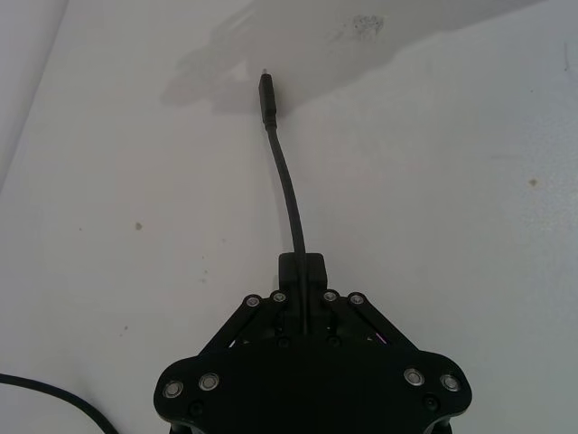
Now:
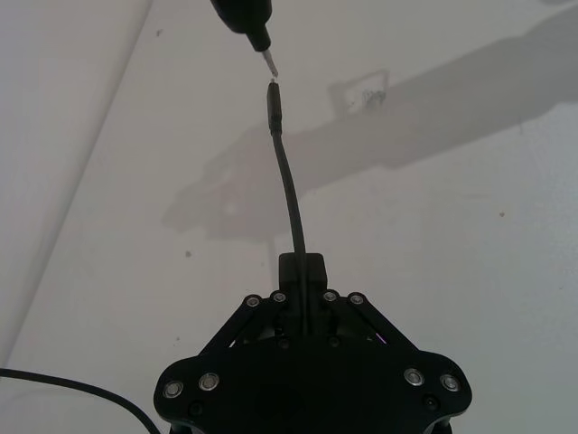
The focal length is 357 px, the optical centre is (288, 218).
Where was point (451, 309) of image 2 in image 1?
[457, 307]
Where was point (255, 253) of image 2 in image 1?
[216, 226]
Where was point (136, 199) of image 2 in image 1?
[83, 157]
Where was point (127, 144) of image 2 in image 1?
[74, 90]
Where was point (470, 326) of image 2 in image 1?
[480, 331]
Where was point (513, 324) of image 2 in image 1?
[539, 329]
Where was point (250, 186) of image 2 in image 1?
[213, 142]
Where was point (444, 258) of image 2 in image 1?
[452, 239]
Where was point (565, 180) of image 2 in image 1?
out of view
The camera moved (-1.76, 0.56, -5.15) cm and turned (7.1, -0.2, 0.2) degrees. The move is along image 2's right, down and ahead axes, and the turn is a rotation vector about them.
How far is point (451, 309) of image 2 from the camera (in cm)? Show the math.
In image 1: (457, 307)
Lens distortion: small
Without the rotation = (457, 307) rotated by (-7.1, 0.2, -0.2) degrees = (466, 355)
Parallax in y = 355 − 309 = 46 px
Pixels from centre = 355 − 218 = 137 px
Depth = (focal length × move down − pixels from centre × move ahead) / parallax = (357 × 0.56 − 137 × (-5.15)) / 46 = (199.92 − (-705.55)) / 46 = 905.47 / 46 = 19.7 cm
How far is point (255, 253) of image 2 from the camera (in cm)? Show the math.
In image 1: (216, 226)
Lens distortion: small
Without the rotation = (216, 226) rotated by (-7.1, 0.2, -0.2) degrees = (217, 271)
Parallax in x = 217 − 255 = -38 px
Pixels from centre = 217 − 288 = -71 px
Depth = (focal length × move right − pixels from centre × move ahead) / parallax = (357 × (-1.76) − (-71) × (-5.15)) / (-38) = (-628.32 − 365.65) / (-38) = -993.97 / (-38) = 26.2 cm
